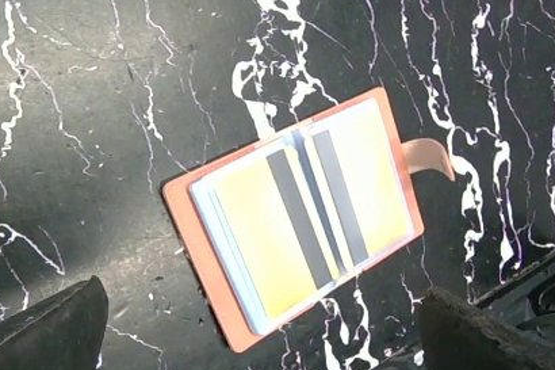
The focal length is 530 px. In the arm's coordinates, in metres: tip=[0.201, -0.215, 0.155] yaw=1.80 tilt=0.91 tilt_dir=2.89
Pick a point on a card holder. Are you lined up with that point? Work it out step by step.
Card holder: pixel (230, 328)
Spot straight below the gripper: (122, 243)
Offset right in the picture: about 0.058 m
Offset up in the picture: about -0.051 m
Picture right, in the arm's axes = (cos(yaw), sin(yaw)) = (cos(1.80), sin(1.80)) = (-0.227, 0.974)
Picture up, in the arm's axes = (-sin(yaw), cos(yaw)) = (-0.974, -0.227)
Move = offset right * picture right + offset up * picture up = 0.058 * (-0.227, 0.974) + (-0.051) * (-0.974, -0.227) = (0.037, 0.068) m
Goal = tip + move = (0.201, -0.215) + (0.037, 0.068) = (0.238, -0.147) m
Length of the move = sqrt(0.037^2 + 0.068^2) = 0.077 m
Lined up (within 0.02 m)? 0.077 >= 0.02, so no
